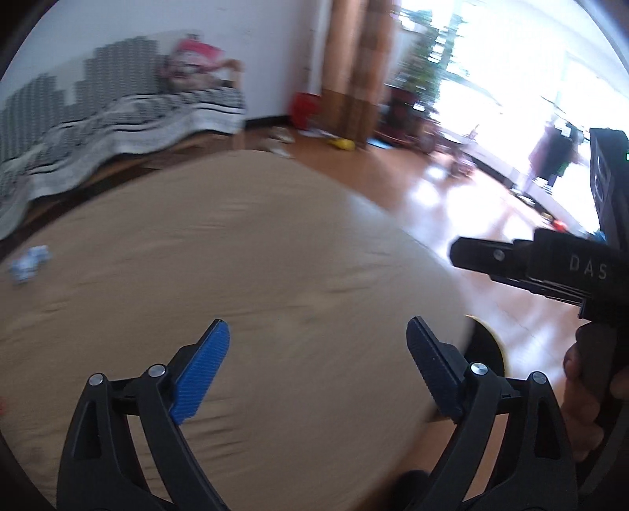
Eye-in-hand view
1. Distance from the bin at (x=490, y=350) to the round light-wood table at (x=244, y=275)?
57.8 centimetres
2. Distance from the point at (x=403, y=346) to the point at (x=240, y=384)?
14.7 centimetres
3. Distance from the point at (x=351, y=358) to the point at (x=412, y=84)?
243.4 centimetres
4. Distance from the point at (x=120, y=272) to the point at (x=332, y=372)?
24.1 centimetres
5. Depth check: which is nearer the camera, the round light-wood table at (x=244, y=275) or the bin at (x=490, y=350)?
the round light-wood table
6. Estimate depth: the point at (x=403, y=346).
20.2 centimetres
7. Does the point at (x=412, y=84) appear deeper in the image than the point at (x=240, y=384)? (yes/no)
yes
